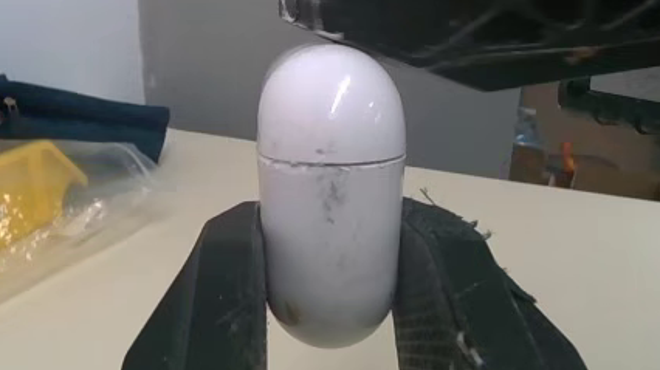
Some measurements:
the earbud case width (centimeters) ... 1.9
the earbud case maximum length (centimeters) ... 4.2
